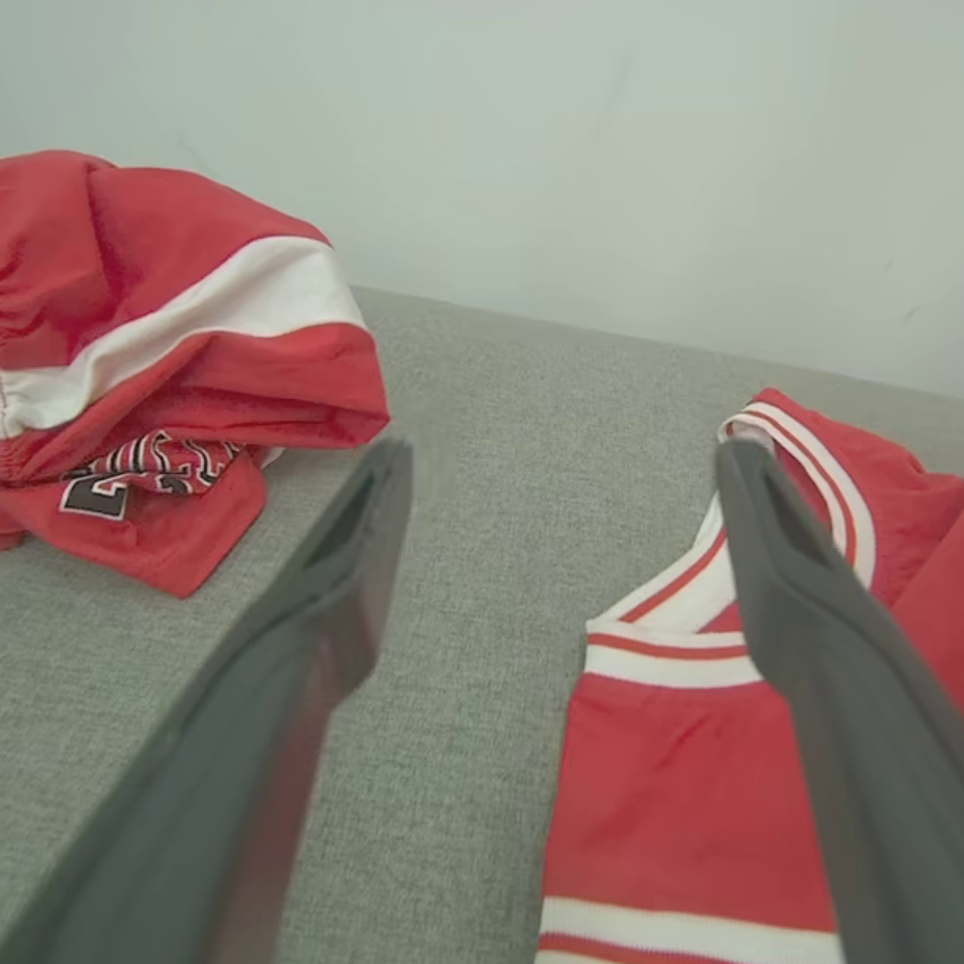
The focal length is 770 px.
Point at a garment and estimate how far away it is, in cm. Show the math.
Pixel: (69, 325)
Edge pixels: (42, 536), (119, 168)
Size in the image = sqrt((119 - 42)^2 + (536 - 168)^2) = 376 px
True size: about 11.7 cm
Depth = focal length * true size / size in the image = 770 * 11.7 / 376 = 24.0 cm
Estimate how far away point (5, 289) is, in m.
0.211
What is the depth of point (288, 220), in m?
0.279
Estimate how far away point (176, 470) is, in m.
0.243
